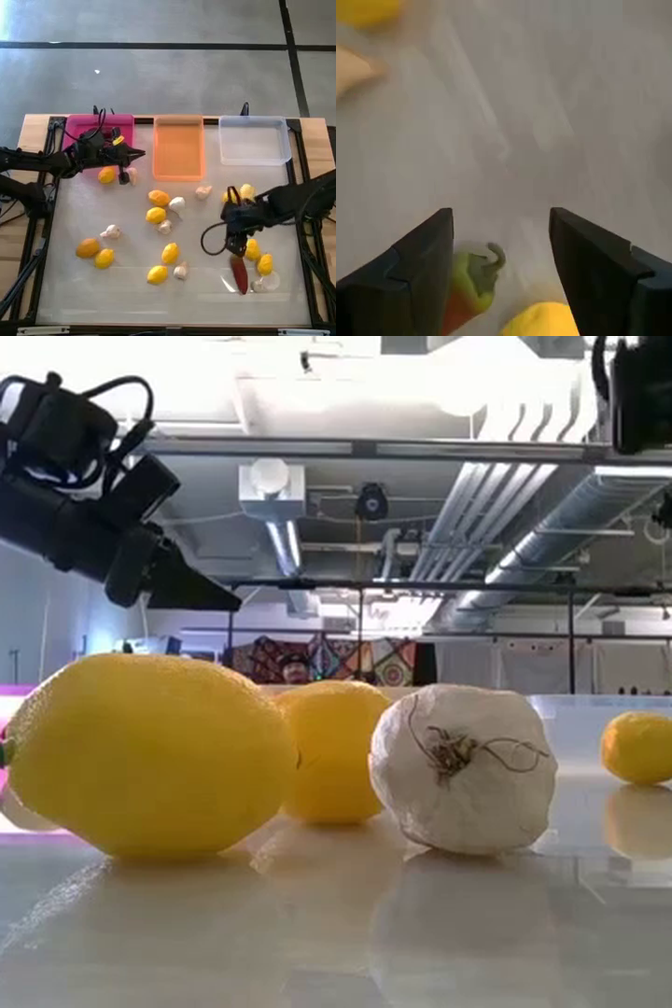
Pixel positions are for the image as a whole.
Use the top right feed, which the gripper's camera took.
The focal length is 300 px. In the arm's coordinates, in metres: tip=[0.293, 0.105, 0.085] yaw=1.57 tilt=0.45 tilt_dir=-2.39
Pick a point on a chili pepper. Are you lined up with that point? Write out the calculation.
Chili pepper: pixel (472, 286)
Where the gripper would land: (539, 192)
Offset right in the picture ≈ -0.038 m
Offset up in the picture ≈ -0.059 m
Picture right, in the arm's axes = (cos(yaw), sin(yaw)) = (cos(1.57), sin(1.57)) = (0.001, 1.000)
Picture up, in the arm's axes = (-sin(yaw), cos(yaw)) = (-1.000, 0.001)
Move = offset right × picture right + offset up × picture up = -0.038 × (0.001, 1.000) + (-0.059) × (-1.000, 0.001) = (0.059, -0.038) m
New position = tip + move = (0.293, 0.105) + (0.059, -0.038) = (0.352, 0.067) m
Distance to move = √(0.059² + (-0.038)²) = 0.070 m
Lined up (within 0.02 m)? 0.070 ≥ 0.02, so no
